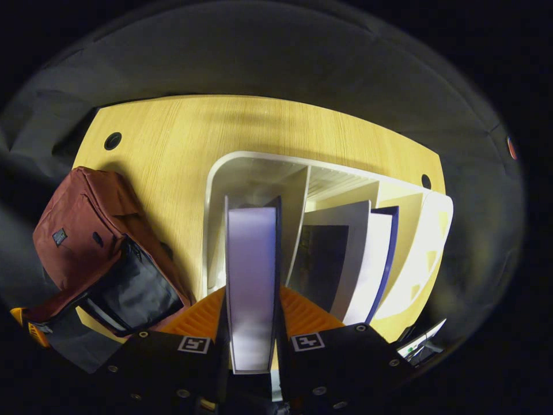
**what depth is the surface at (373,169) at
Round it.**
33 cm

**What depth would a depth sensor at the camera report for the surface at (261,251)? Round it.**
10 cm

**camera-to-surface at (326,130) minus camera-to-surface at (162,157)? Round it.**
5 cm

**The surface at (336,141) to the surface at (172,140), how far? Round it.**
30 cm

